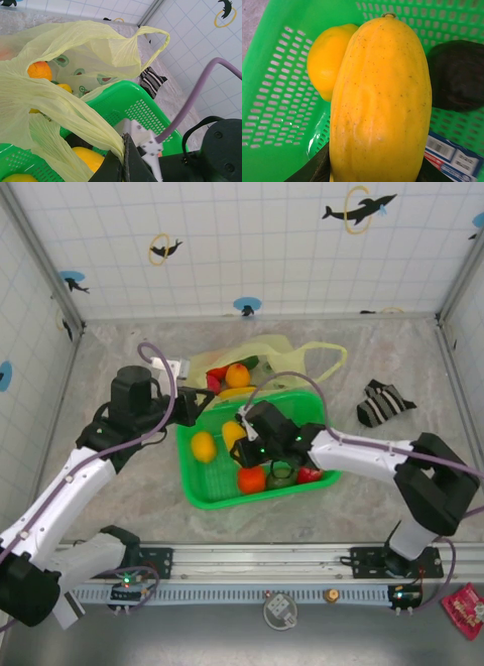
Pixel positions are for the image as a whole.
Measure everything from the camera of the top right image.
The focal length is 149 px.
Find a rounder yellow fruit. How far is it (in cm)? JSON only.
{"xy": [323, 61], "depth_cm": 14.4}
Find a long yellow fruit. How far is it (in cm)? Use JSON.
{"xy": [381, 106], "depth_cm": 5.8}
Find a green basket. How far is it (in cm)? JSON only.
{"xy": [276, 95], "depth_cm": 15.5}
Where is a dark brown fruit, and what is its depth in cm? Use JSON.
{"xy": [457, 74], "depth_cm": 10.3}
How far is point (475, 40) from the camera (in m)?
0.119
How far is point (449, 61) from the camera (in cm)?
10.7
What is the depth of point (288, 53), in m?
0.154
